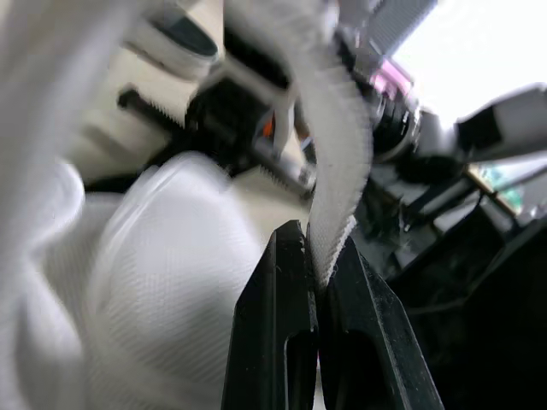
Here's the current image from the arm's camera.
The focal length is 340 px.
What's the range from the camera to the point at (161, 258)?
10.1 centimetres.
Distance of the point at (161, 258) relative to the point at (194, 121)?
9.7 centimetres.
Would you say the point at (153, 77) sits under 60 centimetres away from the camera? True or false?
True.
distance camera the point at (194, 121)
17.7 centimetres.
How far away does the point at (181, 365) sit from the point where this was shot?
8.3 centimetres.
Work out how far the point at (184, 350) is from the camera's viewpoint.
8.5 centimetres.
